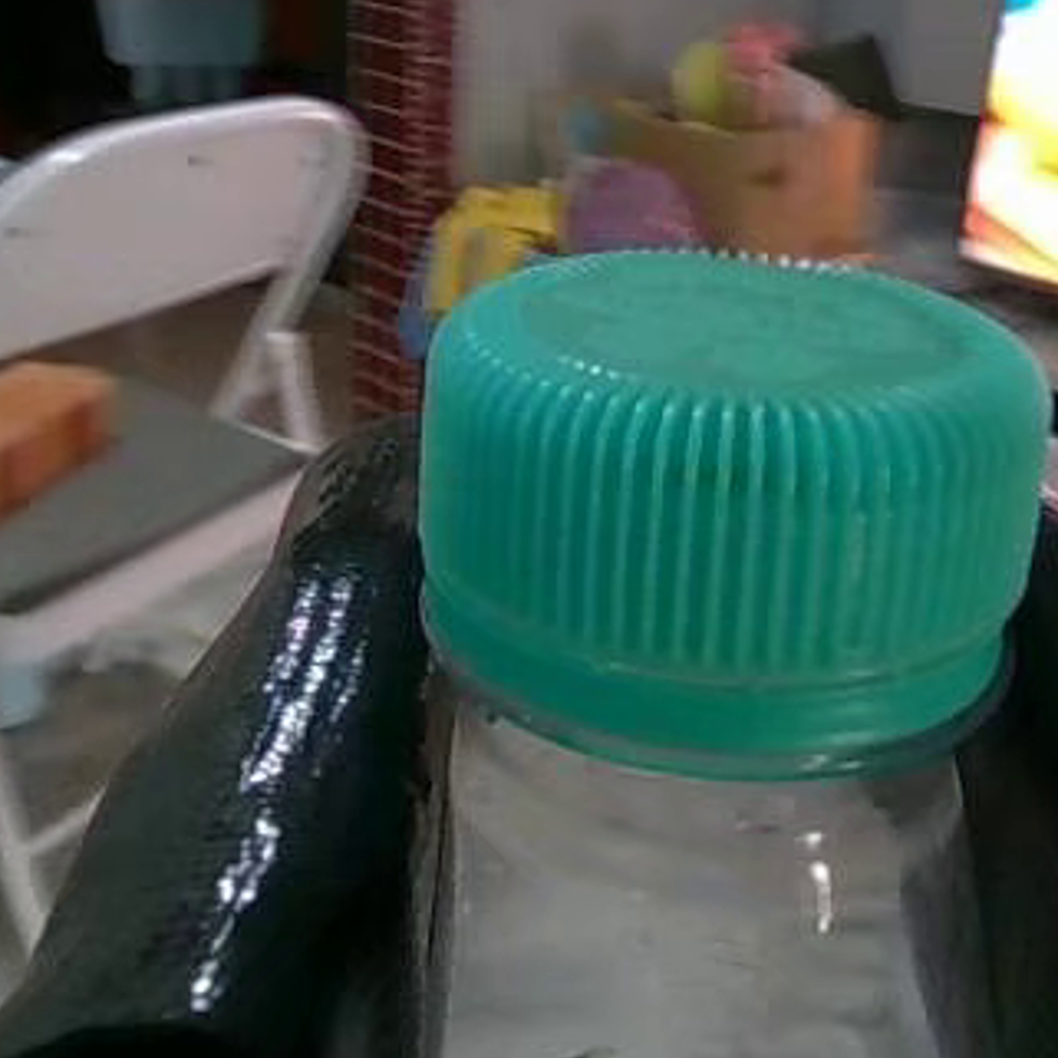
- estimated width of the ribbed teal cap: 31 millimeters
